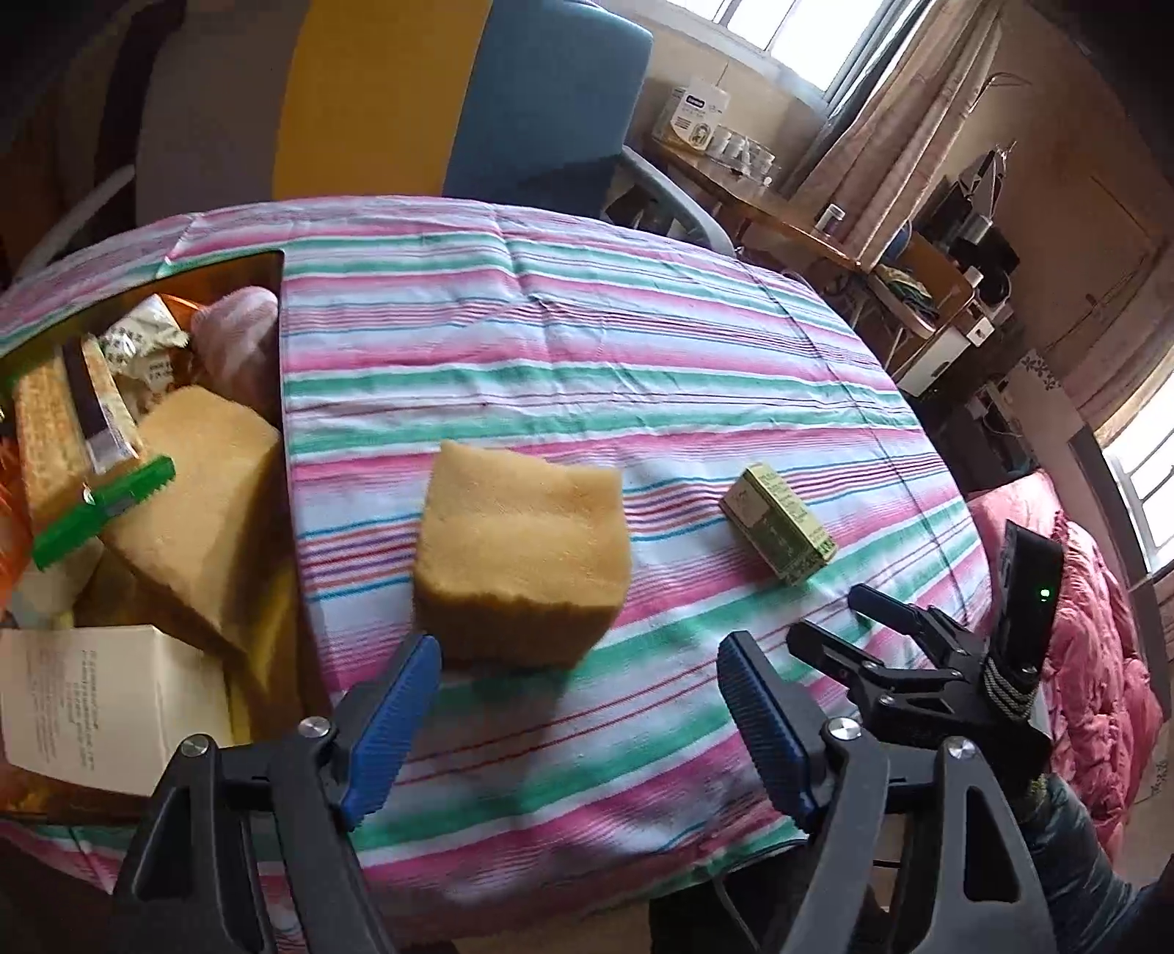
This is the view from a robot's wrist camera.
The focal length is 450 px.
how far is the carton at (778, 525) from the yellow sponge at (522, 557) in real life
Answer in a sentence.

The straight-line distance between the yellow sponge at (522, 557) and the carton at (778, 525) is 6.0 inches.

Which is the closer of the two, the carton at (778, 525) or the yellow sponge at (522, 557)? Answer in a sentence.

Of the yellow sponge at (522, 557) and the carton at (778, 525), the one nearer the lens is the yellow sponge.

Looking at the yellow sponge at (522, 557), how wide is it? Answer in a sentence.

The yellow sponge at (522, 557) is roughly 2.9 inches across.

